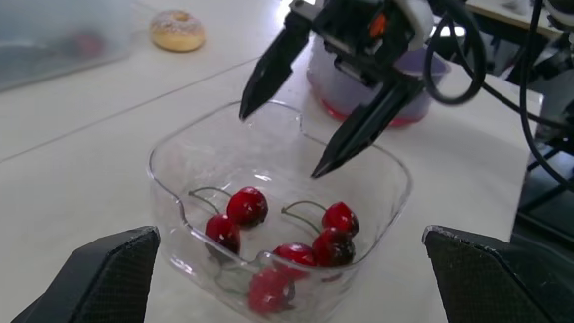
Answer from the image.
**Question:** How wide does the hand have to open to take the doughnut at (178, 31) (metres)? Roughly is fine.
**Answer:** 0.08 m.

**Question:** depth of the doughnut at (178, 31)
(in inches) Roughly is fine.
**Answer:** 21 in.

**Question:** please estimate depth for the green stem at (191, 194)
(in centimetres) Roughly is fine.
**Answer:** 32 cm.

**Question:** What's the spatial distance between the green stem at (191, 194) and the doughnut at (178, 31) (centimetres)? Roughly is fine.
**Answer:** 32 cm.

